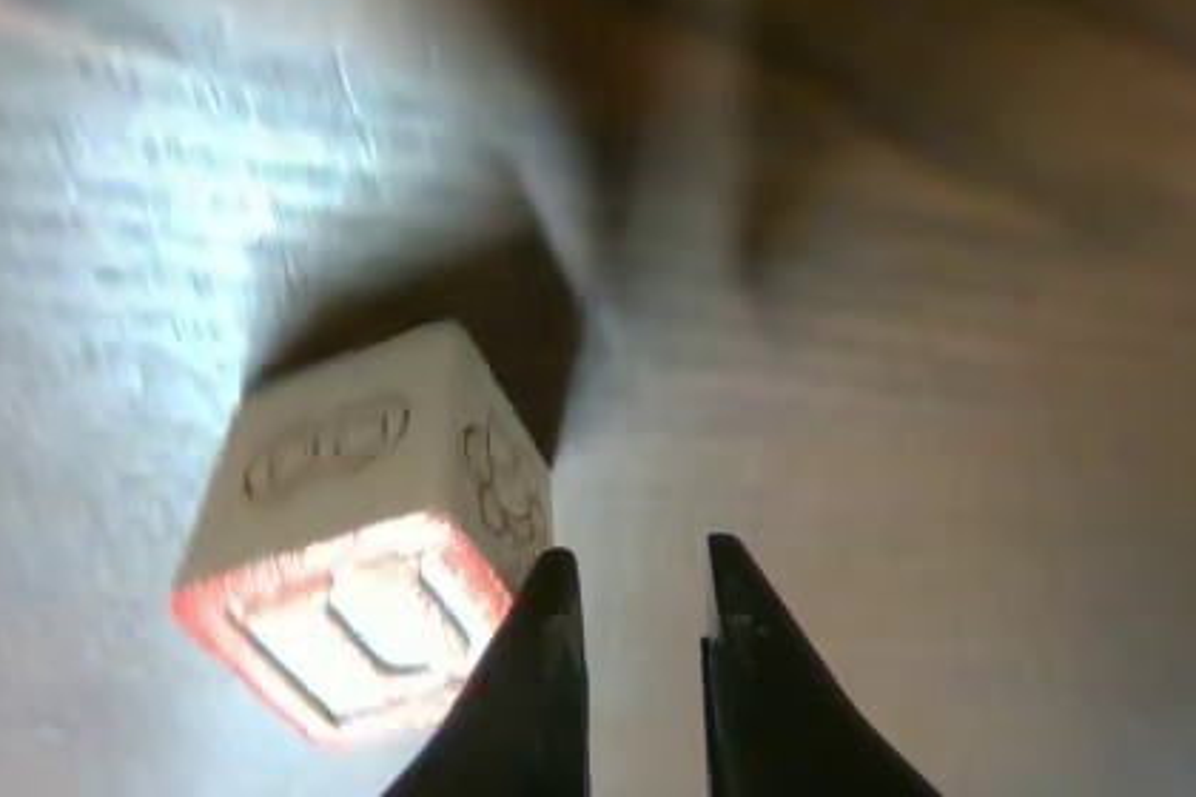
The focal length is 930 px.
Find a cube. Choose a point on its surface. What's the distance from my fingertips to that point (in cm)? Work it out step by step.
Where the fingertips would meet: at (616, 619), depth ~ 9.5 cm
Cube: at (371, 539), depth ~ 8.8 cm
Ahead = object depth - fingertip depth = 8.8 - 9.5 = -0.7 cm
Right of the fingertips ~ -2.3 cm
Down from the fingertips ~ -1.0 cm
Straight-line distance = sqrt(ahead**2 + right**2 + down**2) = sqrt((-0.7)**2 + (-2.3)**2 + (-1.0)**2) = 2.6 cm
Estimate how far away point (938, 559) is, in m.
0.143
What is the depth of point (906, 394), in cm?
12.4
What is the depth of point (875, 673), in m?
0.158
